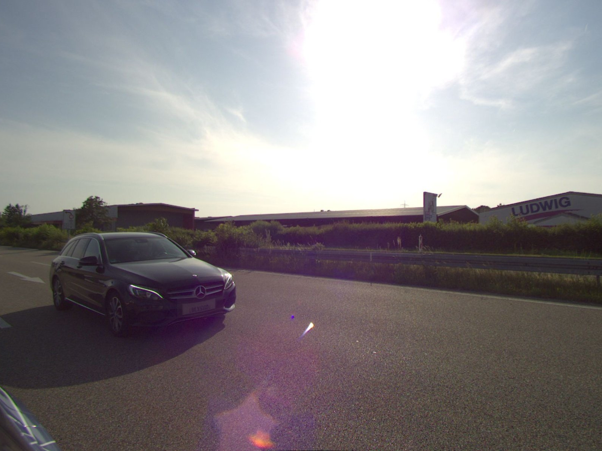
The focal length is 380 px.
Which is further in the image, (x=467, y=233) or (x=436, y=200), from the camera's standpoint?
(x=436, y=200)

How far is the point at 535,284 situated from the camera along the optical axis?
8.37m

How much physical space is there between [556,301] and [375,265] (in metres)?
5.33

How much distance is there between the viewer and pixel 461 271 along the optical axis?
31.9ft

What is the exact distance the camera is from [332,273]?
11842 millimetres

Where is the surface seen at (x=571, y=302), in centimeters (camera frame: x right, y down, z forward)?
(518, 143, 699)

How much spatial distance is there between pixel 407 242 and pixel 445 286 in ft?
84.8

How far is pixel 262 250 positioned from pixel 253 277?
3.65m

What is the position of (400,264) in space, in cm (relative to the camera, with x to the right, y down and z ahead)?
(289, 110, 1077)

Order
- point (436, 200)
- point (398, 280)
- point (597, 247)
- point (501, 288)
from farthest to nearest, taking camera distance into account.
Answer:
1. point (436, 200)
2. point (597, 247)
3. point (398, 280)
4. point (501, 288)

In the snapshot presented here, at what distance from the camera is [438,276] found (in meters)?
9.69

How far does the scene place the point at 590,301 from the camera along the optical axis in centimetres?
704

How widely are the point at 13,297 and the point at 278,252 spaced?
7.94m

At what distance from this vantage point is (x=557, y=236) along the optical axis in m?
26.2

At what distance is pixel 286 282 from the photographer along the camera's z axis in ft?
35.0

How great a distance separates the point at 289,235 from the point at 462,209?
153 feet

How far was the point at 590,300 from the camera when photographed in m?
6.99

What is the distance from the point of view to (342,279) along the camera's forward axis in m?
10.9

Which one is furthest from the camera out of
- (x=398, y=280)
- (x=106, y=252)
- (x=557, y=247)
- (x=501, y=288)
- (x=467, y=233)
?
(x=467, y=233)

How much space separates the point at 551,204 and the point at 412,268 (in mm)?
42978

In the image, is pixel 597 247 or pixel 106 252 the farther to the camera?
pixel 597 247

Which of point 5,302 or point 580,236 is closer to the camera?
point 5,302

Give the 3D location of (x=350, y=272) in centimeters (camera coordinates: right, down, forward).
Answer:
(151, 140, 1140)
